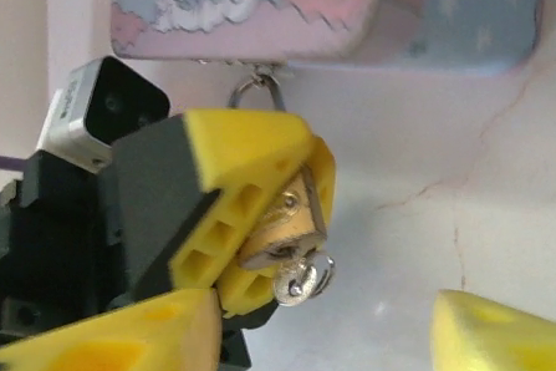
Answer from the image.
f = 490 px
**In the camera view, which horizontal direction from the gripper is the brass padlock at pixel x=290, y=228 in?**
left

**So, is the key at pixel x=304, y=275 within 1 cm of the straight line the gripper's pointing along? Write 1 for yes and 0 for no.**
0

